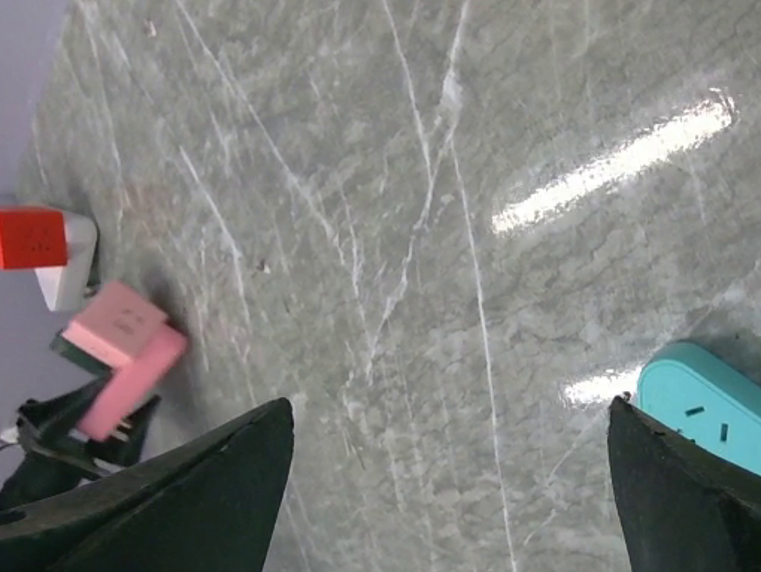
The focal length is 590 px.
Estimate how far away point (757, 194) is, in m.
0.22
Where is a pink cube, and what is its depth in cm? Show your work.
Location: (120, 321)
Edge pixels: (93, 355), (139, 294)
Span in pixels = sqrt((139 - 93)^2 + (355 - 294)^2) = 76 px
Real span ≈ 7.2 cm
Distance from the camera = focal length * real span / span in pixels = 590 * 7.2 / 76 = 55.9 cm
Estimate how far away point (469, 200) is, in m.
0.31
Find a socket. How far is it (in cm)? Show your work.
Location: (24, 238)
Edge pixels: (23, 208), (23, 268)
Span in pixels = 268 - 208 = 60 px
Real span ≈ 6.3 cm
Distance from the camera = focal length * real span / span in pixels = 590 * 6.3 / 60 = 62.0 cm
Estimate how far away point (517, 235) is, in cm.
30.1
